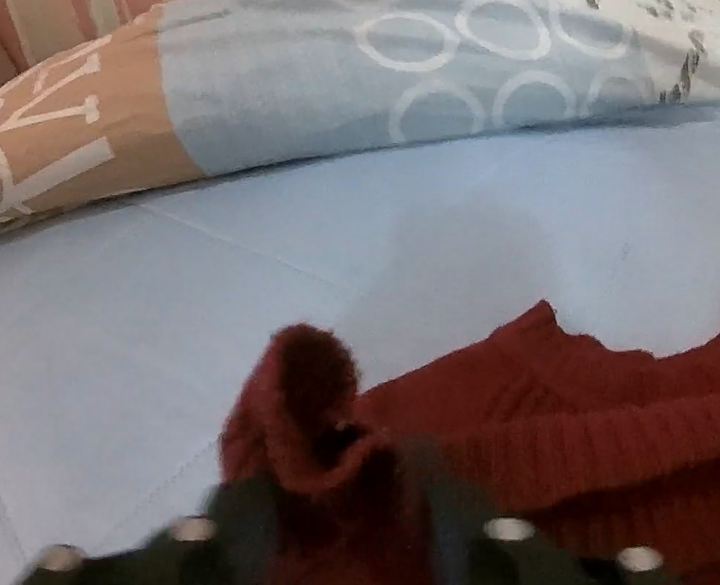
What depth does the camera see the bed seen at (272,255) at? 12.2 inches
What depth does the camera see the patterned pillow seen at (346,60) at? 14.5 inches
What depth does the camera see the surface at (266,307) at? 10.6 inches
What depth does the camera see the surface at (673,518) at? 4.5 inches
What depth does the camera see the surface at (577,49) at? 14.3 inches
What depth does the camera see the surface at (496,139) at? 15.7 inches
